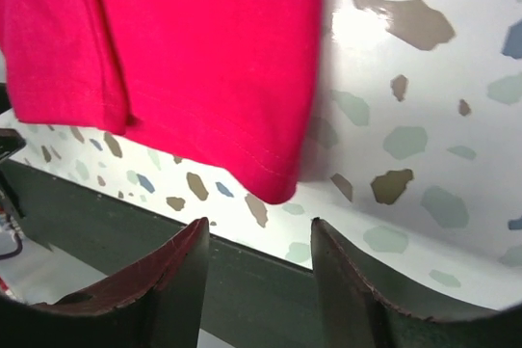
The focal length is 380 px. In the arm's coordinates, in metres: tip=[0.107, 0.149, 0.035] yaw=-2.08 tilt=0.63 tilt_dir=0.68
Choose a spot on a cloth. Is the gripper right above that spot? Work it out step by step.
Cloth: at (179, 46)
Where the gripper would land: (276, 206)
Error right in the image: about -0.053 m
Error up in the image: about 0.054 m
Image right, in the arm's axes = (cos(yaw), sin(yaw)) = (cos(-2.08), sin(-2.08)) = (-0.487, -0.873)
Image up, in the arm's axes = (-sin(yaw), cos(yaw)) = (0.873, -0.487)
Move = error right * image right + error up * image up = -0.053 * (-0.487, -0.873) + 0.054 * (0.873, -0.487) = (0.073, 0.020) m
Goal = tip + move = (0.107, 0.149) + (0.073, 0.020) = (0.180, 0.169) m
Length of the move = sqrt(0.073^2 + 0.020^2) = 0.076 m
Lined up (within 0.02 m)? 0.076 >= 0.02, so no
